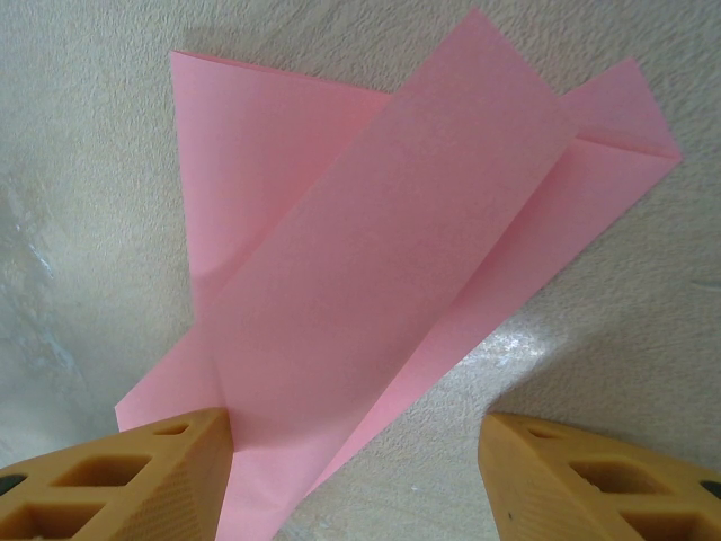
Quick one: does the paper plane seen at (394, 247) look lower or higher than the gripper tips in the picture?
higher
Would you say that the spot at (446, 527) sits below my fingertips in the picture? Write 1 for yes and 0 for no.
1
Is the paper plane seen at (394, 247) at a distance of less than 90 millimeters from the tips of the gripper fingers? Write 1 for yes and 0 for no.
1
